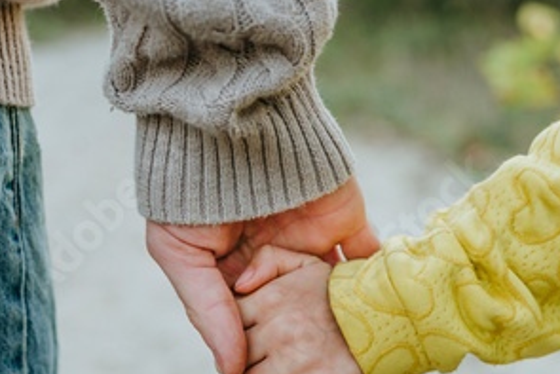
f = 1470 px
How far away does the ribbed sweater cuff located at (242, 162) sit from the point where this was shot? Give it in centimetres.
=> 61.9 cm.
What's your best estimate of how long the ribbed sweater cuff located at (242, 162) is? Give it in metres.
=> 0.090 m.
